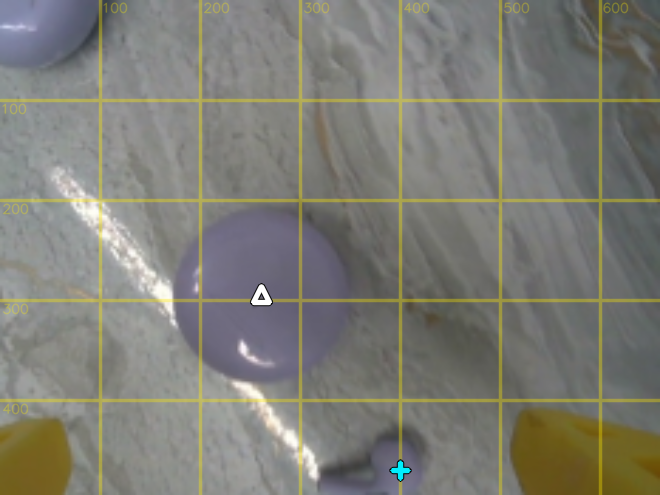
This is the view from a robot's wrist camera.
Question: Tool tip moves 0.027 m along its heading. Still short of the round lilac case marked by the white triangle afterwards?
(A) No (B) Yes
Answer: (B) Yes

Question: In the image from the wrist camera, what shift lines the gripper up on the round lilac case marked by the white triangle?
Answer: 0.007 m left, 0.009 m up.

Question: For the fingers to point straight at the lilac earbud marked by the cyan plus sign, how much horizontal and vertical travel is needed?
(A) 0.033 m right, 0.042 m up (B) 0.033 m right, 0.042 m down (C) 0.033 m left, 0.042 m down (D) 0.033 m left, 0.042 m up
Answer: (B) 0.033 m right, 0.042 m down

